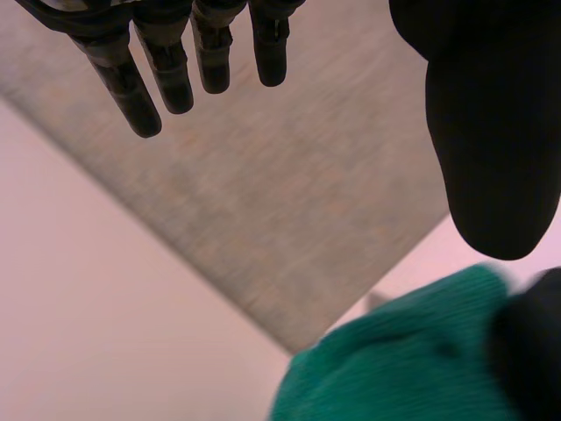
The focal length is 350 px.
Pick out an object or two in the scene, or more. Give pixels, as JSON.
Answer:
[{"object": "green cloth", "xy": [413, 359]}]

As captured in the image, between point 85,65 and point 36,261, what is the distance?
334 millimetres

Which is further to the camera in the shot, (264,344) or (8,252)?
(264,344)

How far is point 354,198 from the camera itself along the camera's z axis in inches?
23.31

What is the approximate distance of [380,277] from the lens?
2.009ft

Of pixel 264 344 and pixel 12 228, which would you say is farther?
pixel 264 344

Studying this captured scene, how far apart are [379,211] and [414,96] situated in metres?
0.196

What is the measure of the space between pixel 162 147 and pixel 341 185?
12.44 inches

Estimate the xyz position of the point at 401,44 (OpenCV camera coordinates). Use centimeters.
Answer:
(19.2, -26.9, 54.3)

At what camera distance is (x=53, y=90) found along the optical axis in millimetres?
590

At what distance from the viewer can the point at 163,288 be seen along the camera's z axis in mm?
569

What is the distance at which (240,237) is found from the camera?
618mm

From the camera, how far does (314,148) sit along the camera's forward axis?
58.1 cm

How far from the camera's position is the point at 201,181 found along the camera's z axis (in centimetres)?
60.4

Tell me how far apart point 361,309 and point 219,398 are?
270 mm

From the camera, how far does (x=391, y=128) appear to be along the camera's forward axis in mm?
567

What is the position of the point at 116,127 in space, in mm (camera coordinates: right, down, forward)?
(-287, -149, 595)
